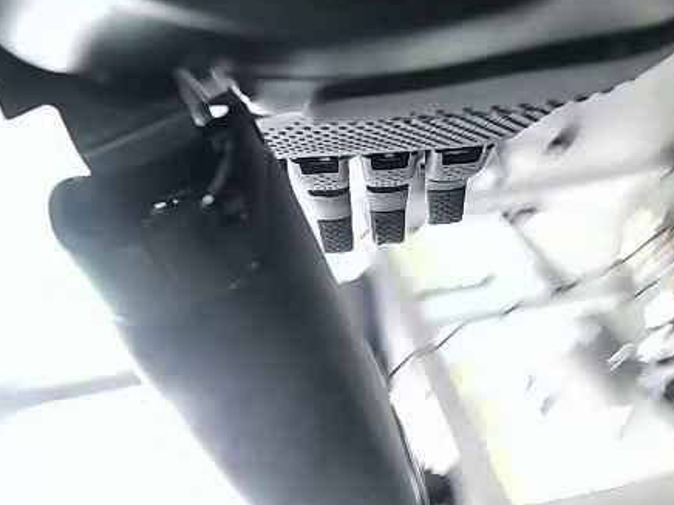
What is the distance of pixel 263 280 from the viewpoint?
0.206 ft

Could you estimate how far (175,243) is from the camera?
0.189 ft

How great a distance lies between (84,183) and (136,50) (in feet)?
0.060

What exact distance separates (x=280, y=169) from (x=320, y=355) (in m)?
0.028

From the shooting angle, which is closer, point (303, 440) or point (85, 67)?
point (85, 67)

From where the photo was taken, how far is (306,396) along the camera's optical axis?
7.1cm

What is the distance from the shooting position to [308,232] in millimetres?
72

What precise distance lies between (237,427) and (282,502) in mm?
21

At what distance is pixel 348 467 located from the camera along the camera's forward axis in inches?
3.12

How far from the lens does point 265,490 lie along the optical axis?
0.261ft

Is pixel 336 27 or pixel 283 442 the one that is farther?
pixel 283 442

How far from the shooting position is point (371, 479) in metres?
0.082

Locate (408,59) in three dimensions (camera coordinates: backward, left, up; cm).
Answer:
(-5.2, -0.8, 2.1)

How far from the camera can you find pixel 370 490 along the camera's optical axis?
0.083 meters

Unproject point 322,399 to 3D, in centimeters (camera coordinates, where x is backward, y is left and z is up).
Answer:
(-7.2, 0.2, -2.3)

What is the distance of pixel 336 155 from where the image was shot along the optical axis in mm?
105

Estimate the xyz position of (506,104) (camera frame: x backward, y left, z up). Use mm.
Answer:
(-66, -23, 20)

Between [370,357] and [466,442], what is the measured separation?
1.630 feet

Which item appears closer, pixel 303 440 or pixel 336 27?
pixel 336 27

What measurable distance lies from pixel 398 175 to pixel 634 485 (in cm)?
52.1

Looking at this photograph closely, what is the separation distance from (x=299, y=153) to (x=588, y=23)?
0.050 metres
